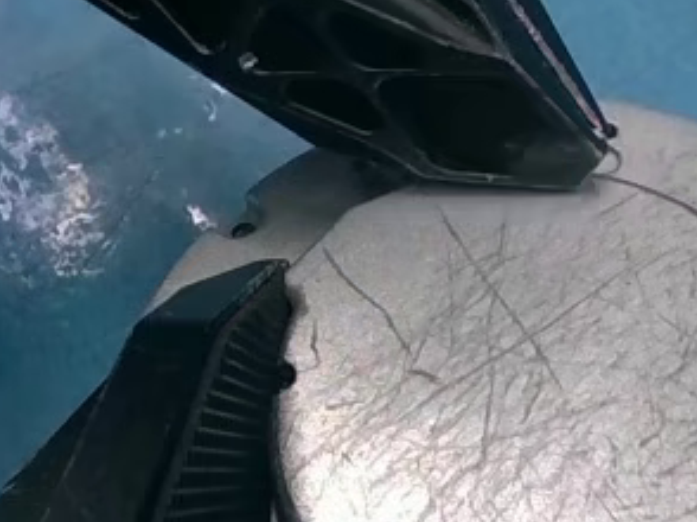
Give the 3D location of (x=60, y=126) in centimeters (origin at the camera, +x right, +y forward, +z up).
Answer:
(-5.2, 17.5, 2.5)

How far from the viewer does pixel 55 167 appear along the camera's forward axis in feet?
0.557

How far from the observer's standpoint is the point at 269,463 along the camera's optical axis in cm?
9.0

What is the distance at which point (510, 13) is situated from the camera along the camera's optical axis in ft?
0.306

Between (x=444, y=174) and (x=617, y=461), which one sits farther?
(x=444, y=174)

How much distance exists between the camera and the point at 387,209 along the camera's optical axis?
10.4 centimetres

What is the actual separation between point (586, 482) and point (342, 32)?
48 mm

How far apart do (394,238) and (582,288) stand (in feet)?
0.067

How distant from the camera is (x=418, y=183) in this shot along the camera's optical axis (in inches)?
4.20

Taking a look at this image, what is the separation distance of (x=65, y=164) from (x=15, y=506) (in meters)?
0.109

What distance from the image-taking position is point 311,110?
101 millimetres

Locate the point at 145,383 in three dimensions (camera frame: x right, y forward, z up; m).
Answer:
(-0.016, 0.079, -0.010)

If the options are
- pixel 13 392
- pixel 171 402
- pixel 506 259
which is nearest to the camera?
pixel 171 402

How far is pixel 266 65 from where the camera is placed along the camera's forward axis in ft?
0.320

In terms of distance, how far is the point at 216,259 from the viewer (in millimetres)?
109

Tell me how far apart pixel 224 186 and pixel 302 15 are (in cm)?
7.6

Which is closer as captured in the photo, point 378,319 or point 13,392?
point 378,319

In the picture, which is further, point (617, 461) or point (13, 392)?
point (13, 392)

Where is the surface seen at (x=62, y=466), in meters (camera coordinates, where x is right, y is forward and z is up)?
(-0.021, 0.072, -0.015)

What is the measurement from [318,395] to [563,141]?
0.037 m

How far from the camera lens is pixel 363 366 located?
0.093 meters

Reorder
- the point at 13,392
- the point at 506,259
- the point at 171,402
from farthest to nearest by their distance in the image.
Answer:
the point at 13,392, the point at 506,259, the point at 171,402
